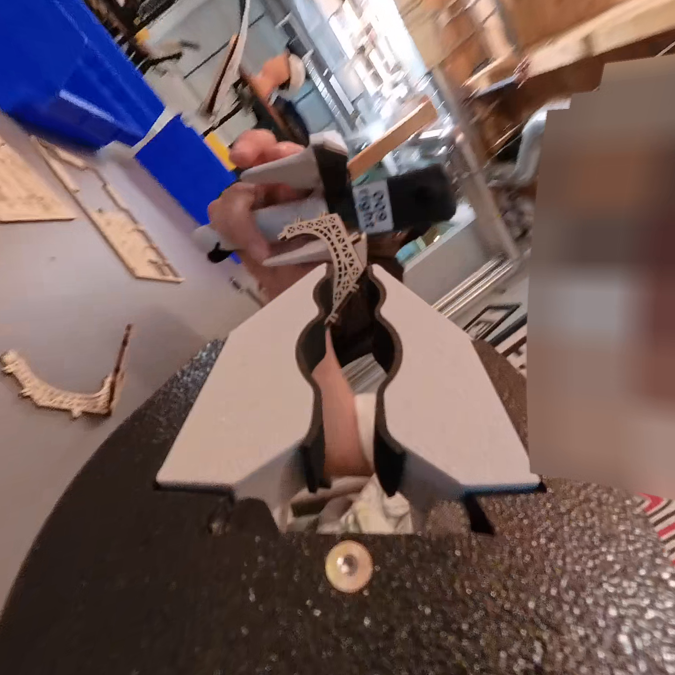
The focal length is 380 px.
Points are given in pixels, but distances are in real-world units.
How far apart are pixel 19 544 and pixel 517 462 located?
176 mm

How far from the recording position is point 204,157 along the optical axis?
0.66 meters

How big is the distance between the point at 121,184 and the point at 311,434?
533 millimetres

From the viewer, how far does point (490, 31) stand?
3.29 m

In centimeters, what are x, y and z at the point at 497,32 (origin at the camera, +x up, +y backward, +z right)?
(285.4, -323.0, 149.3)

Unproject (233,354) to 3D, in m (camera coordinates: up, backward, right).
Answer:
(-0.004, -0.093, -0.025)

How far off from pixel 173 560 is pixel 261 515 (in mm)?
13

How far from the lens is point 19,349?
0.653 feet

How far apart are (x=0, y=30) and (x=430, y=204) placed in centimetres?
39.1

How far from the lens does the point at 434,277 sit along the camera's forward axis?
167.25 inches

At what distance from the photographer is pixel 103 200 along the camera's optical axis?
40.3 cm

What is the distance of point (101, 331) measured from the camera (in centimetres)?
26.2

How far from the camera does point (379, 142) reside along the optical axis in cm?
380.9

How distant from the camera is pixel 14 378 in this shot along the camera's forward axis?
0.19 meters

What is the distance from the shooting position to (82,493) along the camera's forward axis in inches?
2.60

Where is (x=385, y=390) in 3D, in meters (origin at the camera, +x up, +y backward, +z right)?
(-0.011, -0.082, 0.011)

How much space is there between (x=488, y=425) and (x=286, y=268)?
0.739 ft

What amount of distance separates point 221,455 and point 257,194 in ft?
0.74
